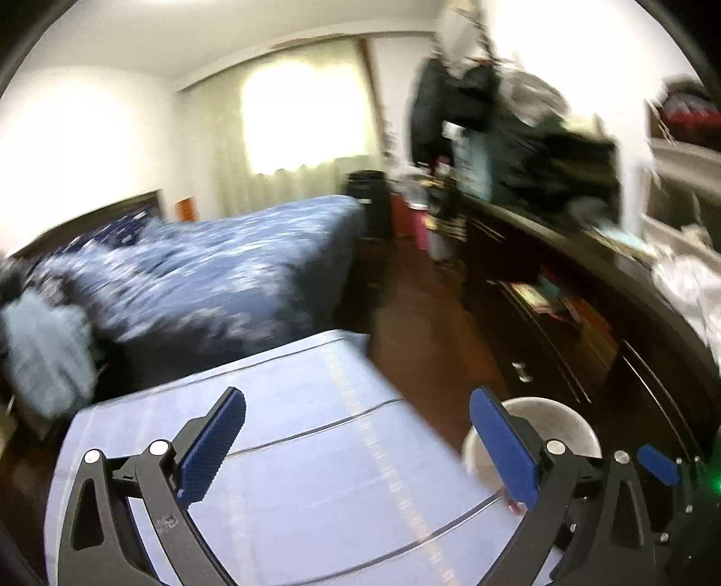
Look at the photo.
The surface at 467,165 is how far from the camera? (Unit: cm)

99 cm.

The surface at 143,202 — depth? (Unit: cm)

It's about 198 cm away.

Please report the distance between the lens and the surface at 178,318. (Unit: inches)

I'd estimate 20 in.

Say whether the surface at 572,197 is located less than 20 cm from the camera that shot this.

Nope.

